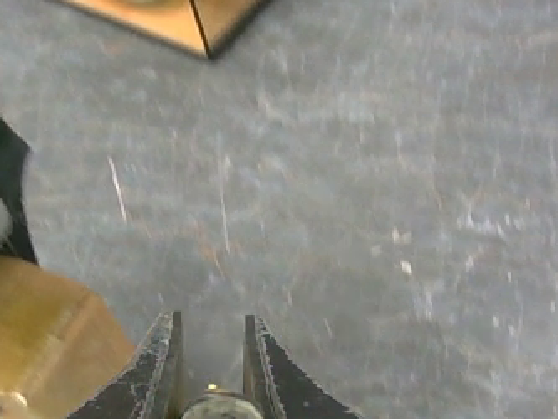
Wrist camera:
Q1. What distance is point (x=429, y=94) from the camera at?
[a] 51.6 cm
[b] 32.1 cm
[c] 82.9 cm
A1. a

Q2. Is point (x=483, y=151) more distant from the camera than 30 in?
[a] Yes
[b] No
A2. b

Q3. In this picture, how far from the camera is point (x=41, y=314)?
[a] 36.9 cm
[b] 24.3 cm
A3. b

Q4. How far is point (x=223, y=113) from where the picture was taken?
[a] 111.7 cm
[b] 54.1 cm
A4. b

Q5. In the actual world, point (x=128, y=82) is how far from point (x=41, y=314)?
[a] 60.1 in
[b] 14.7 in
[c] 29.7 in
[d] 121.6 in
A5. b

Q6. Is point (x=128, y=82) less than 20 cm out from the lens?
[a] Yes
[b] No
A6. b

